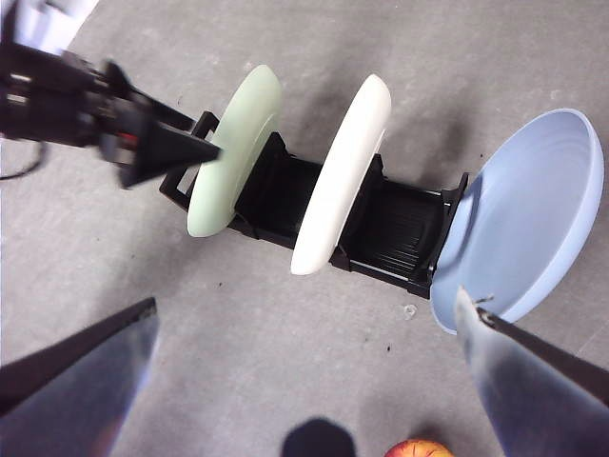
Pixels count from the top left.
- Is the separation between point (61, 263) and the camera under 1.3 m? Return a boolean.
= True
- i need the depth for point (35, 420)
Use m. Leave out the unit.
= 0.078
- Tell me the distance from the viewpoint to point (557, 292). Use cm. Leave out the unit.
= 40.8
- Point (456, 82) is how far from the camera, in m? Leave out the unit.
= 0.534
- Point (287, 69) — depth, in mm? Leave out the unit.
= 630
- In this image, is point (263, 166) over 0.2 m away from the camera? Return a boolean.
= True
